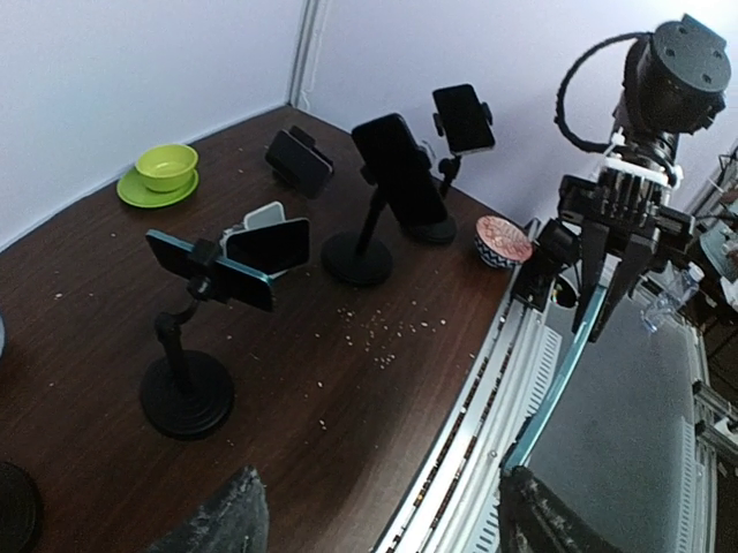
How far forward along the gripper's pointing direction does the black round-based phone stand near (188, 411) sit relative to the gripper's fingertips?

22.1 cm

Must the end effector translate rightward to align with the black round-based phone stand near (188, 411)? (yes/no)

no

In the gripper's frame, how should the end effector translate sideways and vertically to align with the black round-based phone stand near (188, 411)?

left: 21.3 cm / down: 19.2 cm

